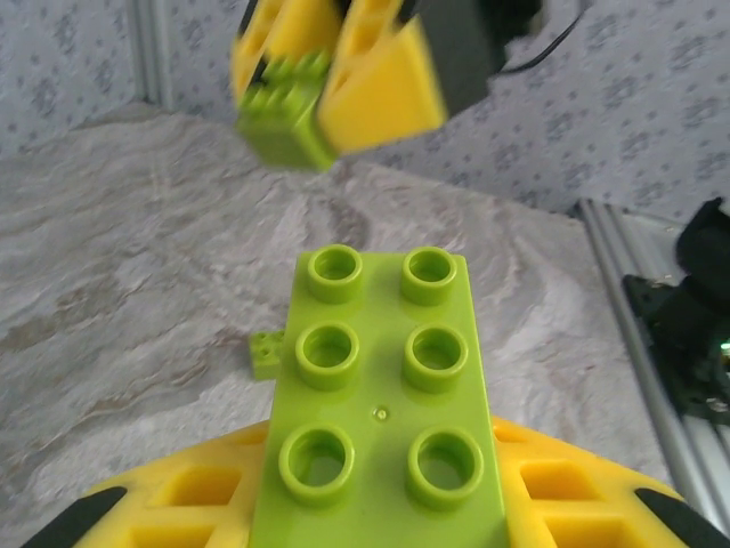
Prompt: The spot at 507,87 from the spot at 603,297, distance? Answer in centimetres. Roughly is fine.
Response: 34 centimetres.

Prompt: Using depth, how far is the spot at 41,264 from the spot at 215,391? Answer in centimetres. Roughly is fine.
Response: 21 centimetres.

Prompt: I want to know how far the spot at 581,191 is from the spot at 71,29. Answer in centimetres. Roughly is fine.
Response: 76 centimetres.

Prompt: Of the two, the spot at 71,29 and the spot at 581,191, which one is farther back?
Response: The spot at 581,191.

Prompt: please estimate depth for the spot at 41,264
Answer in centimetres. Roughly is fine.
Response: 39 centimetres.

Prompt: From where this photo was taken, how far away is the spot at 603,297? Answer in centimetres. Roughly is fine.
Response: 51 centimetres.

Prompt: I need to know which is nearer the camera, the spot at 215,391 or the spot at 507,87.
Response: The spot at 215,391.

